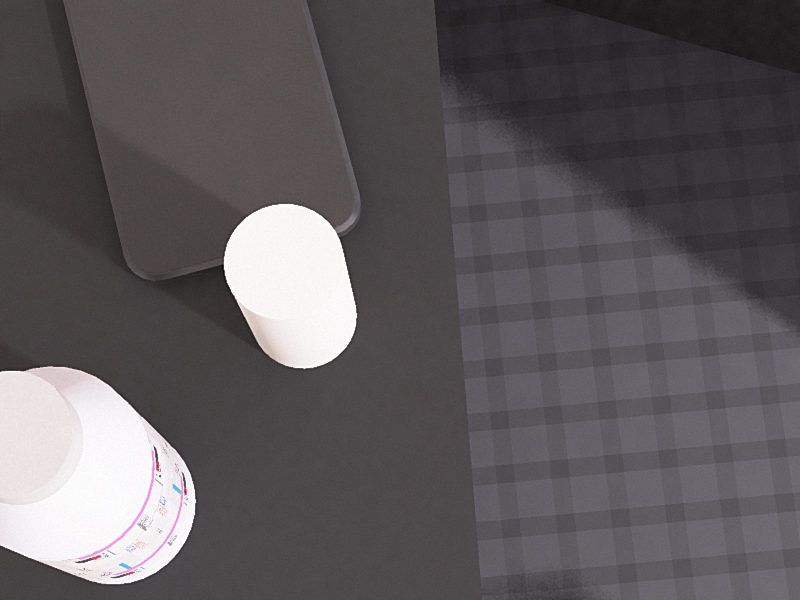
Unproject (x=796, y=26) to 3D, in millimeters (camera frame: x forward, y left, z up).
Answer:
(738, -169, 116)

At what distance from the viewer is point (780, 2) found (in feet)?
2.365

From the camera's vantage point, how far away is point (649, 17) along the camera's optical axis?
77.5 cm

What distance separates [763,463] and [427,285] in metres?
0.257

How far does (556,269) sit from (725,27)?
129 mm

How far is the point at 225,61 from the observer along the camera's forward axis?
55.9 cm

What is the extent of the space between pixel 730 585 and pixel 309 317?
1.055 ft

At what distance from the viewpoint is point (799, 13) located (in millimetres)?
725

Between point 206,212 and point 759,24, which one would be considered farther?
point 759,24

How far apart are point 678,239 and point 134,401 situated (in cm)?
31.2

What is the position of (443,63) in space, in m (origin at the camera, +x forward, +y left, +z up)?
(0.792, -0.020, 0.108)

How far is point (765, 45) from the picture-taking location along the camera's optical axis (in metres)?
0.765

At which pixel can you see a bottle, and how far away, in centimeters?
(87, 479), 42.3 centimeters

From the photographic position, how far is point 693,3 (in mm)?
747

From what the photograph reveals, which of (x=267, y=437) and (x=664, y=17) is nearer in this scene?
(x=267, y=437)

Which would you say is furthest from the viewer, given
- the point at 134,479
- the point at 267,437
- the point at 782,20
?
the point at 782,20

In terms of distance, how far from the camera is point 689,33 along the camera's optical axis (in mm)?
778

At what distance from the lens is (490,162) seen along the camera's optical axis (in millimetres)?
780
